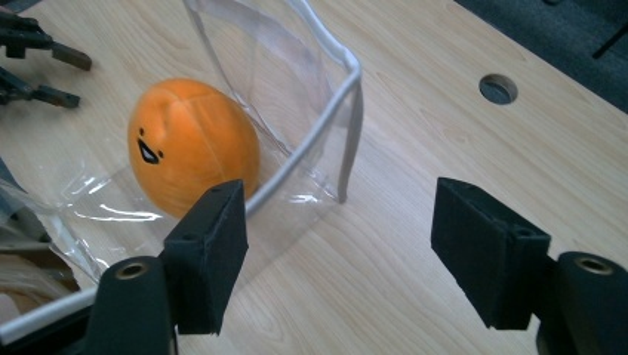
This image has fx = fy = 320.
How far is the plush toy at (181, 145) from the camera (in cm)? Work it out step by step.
Physical span ≈ 10.3 cm
Edge pixels: (131, 161), (250, 125)
Span in pixels = √((250 - 131)² + (161 - 125)²) = 124 px
Distance = focal length × physical span / span in pixels = 320 × 10.3 / 124 = 26.6 cm
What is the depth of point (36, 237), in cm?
34.8
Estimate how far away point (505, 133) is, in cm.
38.9
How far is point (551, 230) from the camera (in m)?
0.345
